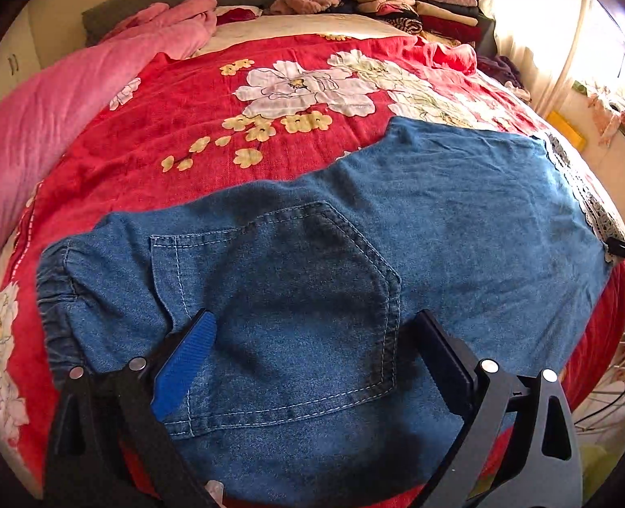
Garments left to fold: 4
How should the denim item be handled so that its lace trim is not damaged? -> Grip the denim, not the lace.
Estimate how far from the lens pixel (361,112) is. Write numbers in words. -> Twenty centimetres.
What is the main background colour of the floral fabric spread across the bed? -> Red.
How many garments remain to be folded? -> 4 garments.
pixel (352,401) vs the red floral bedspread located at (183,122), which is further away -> The red floral bedspread located at (183,122).
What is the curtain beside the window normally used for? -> It is normally used to block light and provide privacy.
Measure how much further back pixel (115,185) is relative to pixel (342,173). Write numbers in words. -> Three centimetres.
